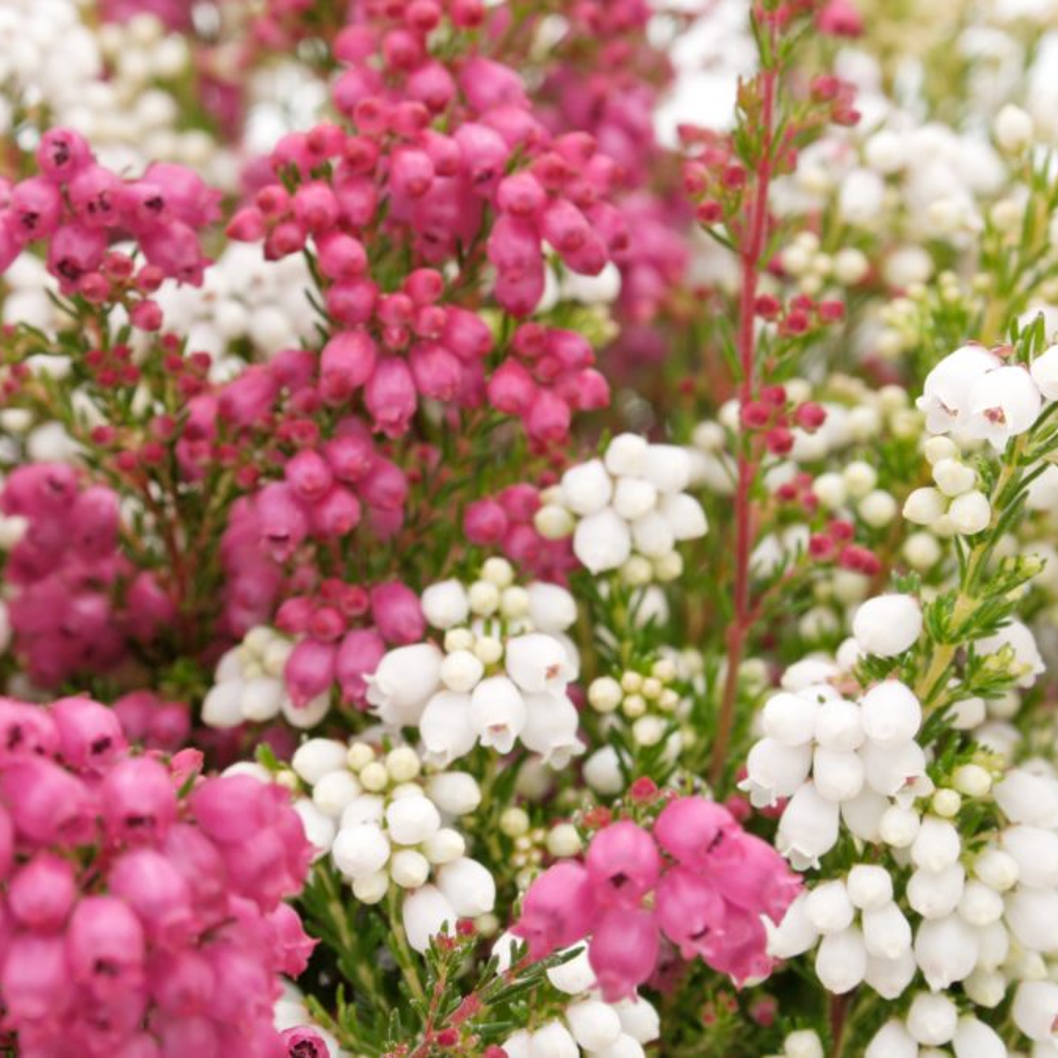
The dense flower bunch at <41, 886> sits 6 in from the camera.
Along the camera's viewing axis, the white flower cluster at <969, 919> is 7 in out.
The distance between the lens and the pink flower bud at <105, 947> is 6 in.
